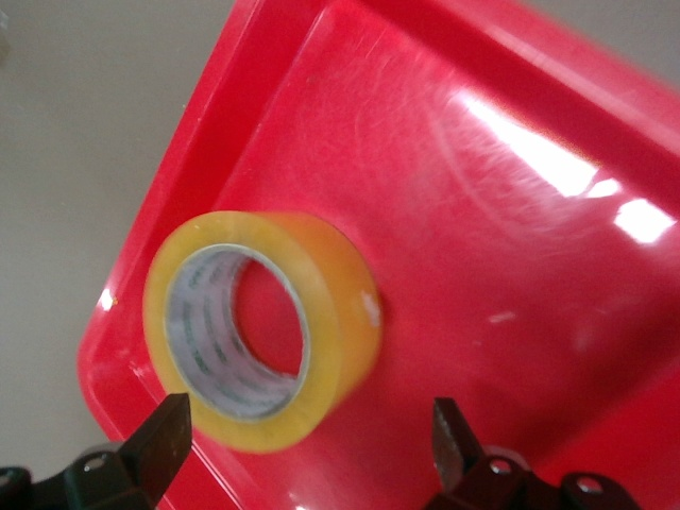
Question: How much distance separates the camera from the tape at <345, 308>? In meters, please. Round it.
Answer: 0.17 meters

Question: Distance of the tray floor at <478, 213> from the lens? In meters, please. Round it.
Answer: 0.18 meters

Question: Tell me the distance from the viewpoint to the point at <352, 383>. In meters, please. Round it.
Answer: 0.19 meters

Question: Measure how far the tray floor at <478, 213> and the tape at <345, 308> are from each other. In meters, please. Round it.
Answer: 0.07 meters

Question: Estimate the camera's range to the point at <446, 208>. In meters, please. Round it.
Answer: 0.19 meters

